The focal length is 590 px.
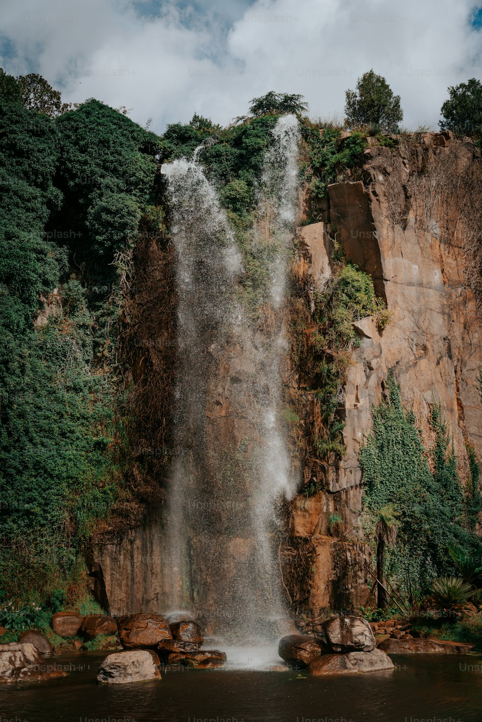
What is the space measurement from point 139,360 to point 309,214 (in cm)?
762

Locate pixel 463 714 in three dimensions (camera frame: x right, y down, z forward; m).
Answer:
(3.24, 5.15, 8.56)

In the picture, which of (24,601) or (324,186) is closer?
(24,601)

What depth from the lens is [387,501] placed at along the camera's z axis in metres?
15.7

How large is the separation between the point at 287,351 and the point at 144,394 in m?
4.52

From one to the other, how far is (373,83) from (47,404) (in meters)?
21.7

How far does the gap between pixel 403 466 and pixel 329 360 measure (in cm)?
358

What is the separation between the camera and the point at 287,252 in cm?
1930

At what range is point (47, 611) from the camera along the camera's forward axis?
604 inches

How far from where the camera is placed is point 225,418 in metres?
16.8

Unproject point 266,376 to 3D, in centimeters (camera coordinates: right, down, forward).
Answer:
(75, 46, 1745)

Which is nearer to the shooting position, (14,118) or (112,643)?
(112,643)

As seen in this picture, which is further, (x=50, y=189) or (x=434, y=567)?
(x=50, y=189)

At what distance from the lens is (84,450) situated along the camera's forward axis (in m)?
17.4

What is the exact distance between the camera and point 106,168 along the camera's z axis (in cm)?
1984

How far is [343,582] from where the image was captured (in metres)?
14.7

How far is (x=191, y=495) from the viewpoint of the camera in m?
16.3

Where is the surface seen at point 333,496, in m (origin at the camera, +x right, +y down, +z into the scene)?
(2.45, 3.60, 15.59)

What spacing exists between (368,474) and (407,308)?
5608 millimetres

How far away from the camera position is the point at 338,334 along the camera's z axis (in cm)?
1727

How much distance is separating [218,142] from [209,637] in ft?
53.0
